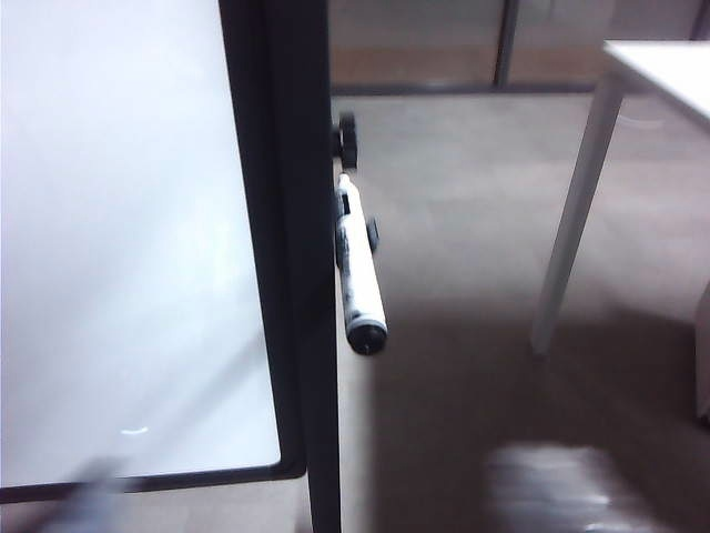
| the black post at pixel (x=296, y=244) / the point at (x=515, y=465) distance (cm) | 97.8 |
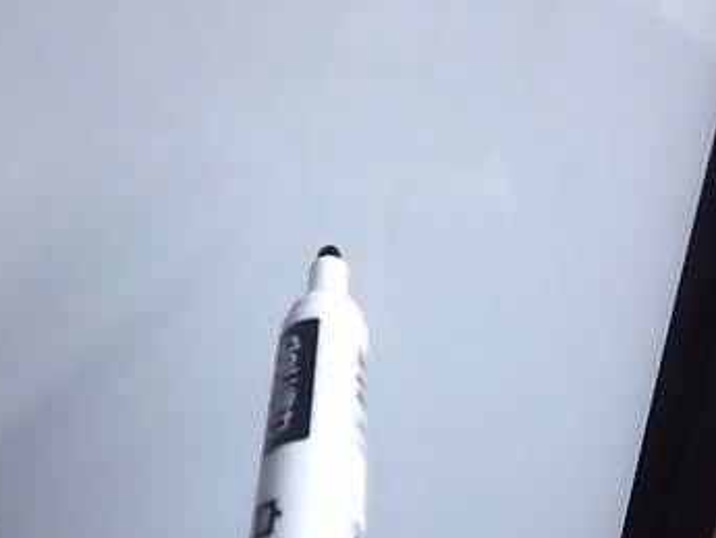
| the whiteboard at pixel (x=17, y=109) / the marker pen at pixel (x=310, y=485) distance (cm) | 34.0 |
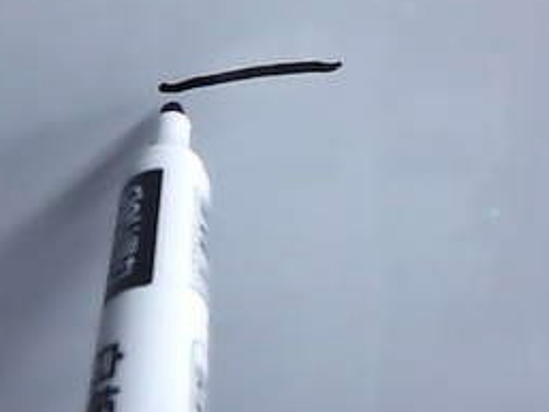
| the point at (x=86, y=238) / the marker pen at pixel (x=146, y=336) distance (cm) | 8.3 |
